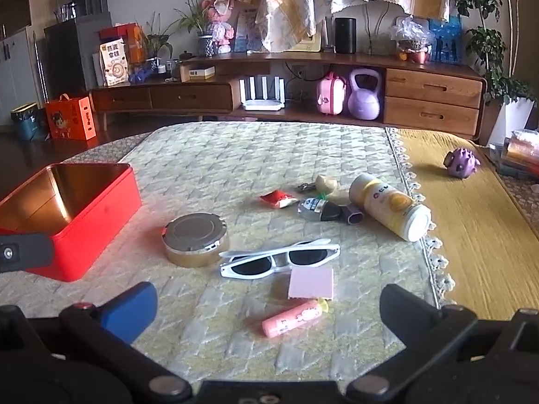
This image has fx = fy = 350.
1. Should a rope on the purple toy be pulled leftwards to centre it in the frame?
yes
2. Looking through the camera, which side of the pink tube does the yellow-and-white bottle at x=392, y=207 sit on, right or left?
right
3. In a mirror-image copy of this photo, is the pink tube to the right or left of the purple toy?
right
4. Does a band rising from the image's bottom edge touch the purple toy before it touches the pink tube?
no
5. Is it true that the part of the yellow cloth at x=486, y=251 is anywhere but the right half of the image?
no
